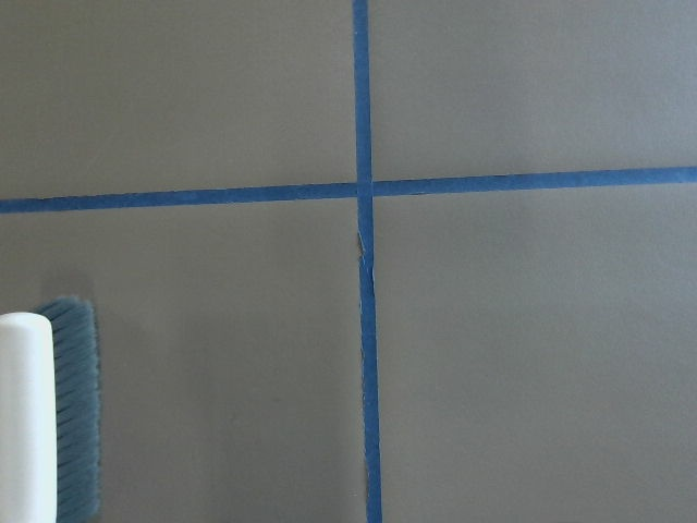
Query: How far from the spot at pixel [110, 235] is the spot at pixel [398, 355]?
(a) 21.5 centimeters
(b) 35.3 centimeters
Result: a
Query: How far from the camera would you say the spot at pixel [241, 499] is?
(a) 33.7 centimeters
(b) 97.0 centimeters
(c) 57.2 centimeters
(d) 19.9 centimeters
Result: a
Query: Could you check if the spot at pixel [2, 130] is closer to the camera than 30 centimeters?
(a) Yes
(b) No
Result: b
Query: How far away does the spot at pixel [398, 355] sit from the point where this was shot?
(a) 33.2 centimeters
(b) 10.3 centimeters
(c) 22.5 centimeters
(d) 15.2 centimeters
Result: a
